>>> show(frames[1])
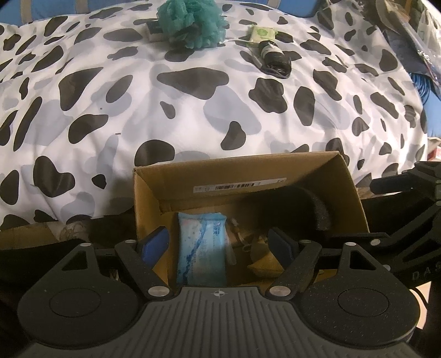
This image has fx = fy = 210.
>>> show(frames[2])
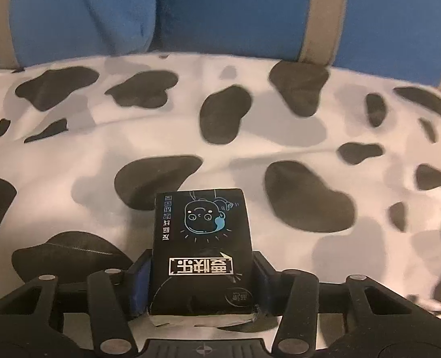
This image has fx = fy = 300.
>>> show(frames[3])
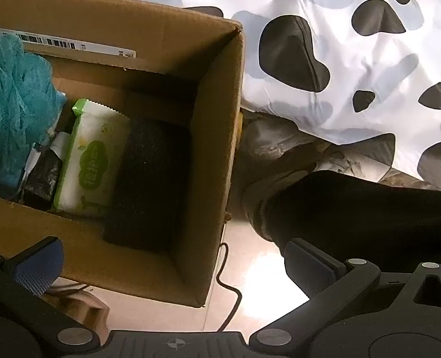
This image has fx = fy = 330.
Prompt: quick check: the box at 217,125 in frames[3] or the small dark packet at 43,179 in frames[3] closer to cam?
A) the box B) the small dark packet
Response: A)

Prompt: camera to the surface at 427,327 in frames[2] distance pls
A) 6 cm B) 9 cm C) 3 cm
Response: A)

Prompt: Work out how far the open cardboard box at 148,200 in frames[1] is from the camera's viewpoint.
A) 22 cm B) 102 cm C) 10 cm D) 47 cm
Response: A)

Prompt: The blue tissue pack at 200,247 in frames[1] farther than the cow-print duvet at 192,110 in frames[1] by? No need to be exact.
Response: 5 cm

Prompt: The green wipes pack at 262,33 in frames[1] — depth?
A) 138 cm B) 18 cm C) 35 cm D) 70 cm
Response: C)

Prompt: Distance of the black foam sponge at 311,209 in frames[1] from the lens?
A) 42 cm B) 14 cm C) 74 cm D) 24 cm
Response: D)

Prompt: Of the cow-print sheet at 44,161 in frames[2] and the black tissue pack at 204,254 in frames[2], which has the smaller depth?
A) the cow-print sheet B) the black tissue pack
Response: B)

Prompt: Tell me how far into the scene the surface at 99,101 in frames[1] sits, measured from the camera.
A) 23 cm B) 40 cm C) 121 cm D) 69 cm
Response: A)

